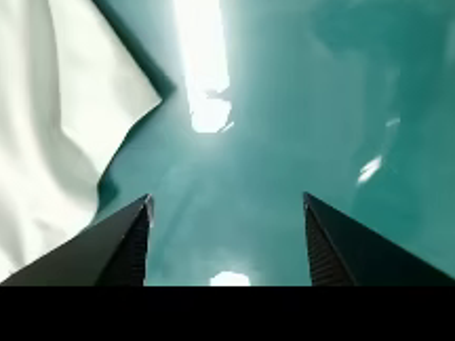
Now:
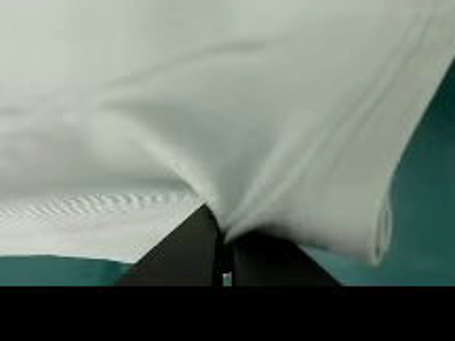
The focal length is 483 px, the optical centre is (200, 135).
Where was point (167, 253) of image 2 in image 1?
on the gripper
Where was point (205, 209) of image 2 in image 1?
on the gripper
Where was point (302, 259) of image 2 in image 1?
on the gripper
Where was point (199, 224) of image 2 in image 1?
on the gripper
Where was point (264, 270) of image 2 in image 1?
on the gripper
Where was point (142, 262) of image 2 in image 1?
on the gripper
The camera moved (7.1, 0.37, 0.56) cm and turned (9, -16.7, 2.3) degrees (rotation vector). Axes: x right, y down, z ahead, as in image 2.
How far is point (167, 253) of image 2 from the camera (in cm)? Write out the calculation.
Match in image 1: it moves with the camera, so can't triangulate
Depth ≈ 11.9 cm
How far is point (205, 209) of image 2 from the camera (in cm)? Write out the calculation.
Match in image 1: it moves with the camera, so can't triangulate
Depth ≈ 15.1 cm
